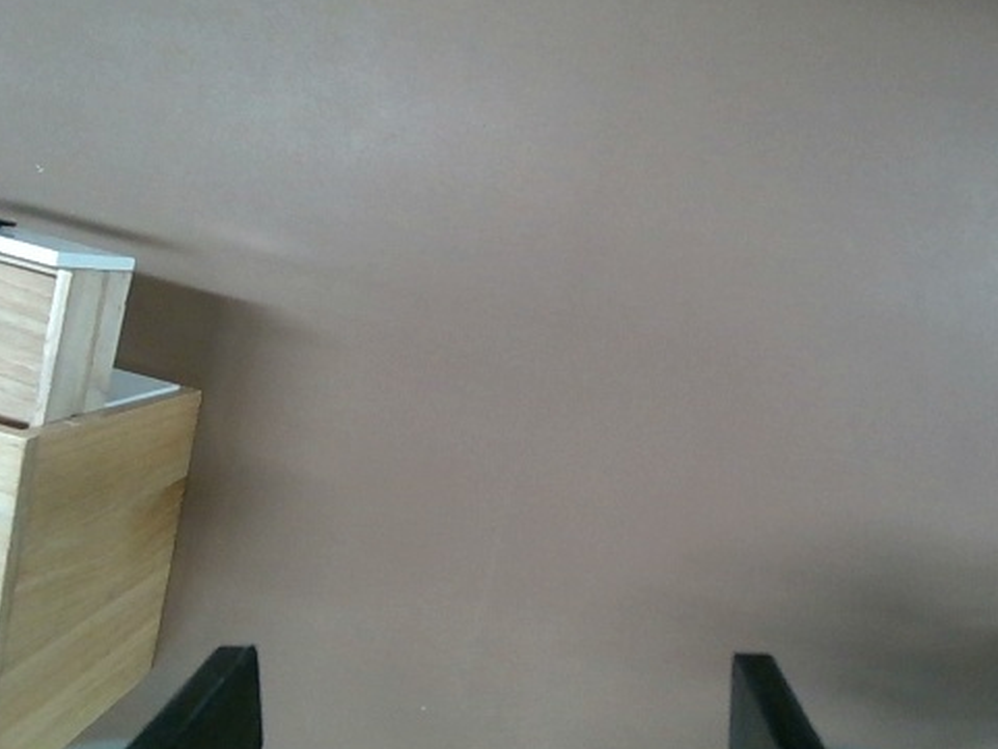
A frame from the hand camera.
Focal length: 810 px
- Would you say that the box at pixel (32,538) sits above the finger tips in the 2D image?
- Yes.
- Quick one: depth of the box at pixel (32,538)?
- About 486 mm.
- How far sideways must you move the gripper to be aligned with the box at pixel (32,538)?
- Left 306 mm.
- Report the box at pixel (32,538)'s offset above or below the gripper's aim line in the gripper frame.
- Down 76 mm.
